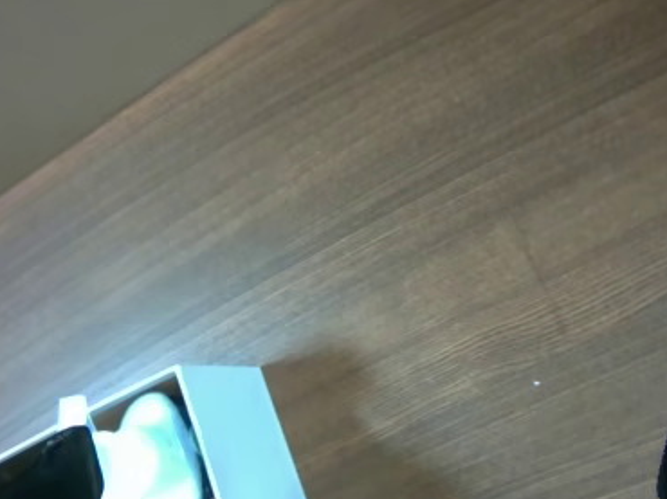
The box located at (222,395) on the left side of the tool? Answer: yes
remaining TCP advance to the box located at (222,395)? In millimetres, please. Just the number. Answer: 242
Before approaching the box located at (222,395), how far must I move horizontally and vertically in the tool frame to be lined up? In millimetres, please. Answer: 118 to the left; 185 down
